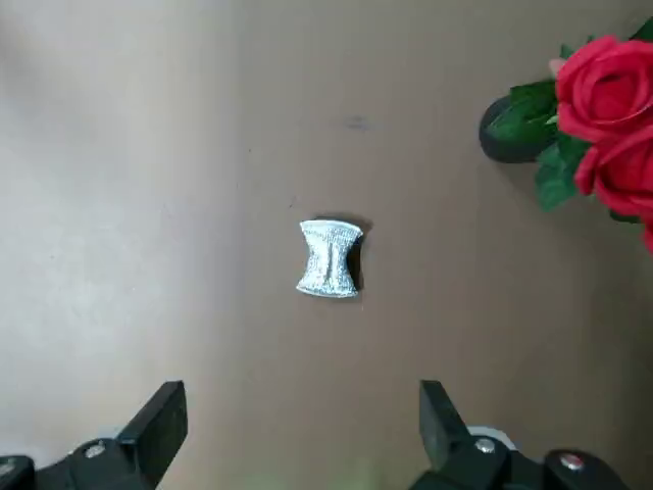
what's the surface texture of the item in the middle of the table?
It has a shiny, sparkly woven or mesh-like texture.
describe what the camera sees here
A small silvery piece pinched in at the middle sits on a brownish, glossy surface, with red roses and green leaves at the upper right and two black gripper fingers at the bottom.
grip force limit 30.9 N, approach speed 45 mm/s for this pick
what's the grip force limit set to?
The grip force limit is 30.9 N.
Less than 50 inches between the lens and the cloth at (330, 258)? Answer yes or no.
Yes.
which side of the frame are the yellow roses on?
The roses are on the right side, but they're red or pinkish-red, not yellow.
